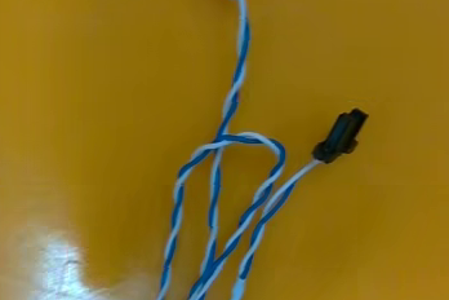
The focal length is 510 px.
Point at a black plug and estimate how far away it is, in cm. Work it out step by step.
Pixel: (345, 131)
Endpoints: (324, 162), (362, 111)
Size in the image = sqrt((362 - 324)^2 + (162 - 111)^2) = 64 px
Physical size ≈ 1.4 cm
Distance = focal length * physical size / size in the image = 510 * 1.4 / 64 = 11.2 cm
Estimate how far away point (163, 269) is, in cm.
13.2
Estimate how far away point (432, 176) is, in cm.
12.1
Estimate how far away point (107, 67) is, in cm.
11.7
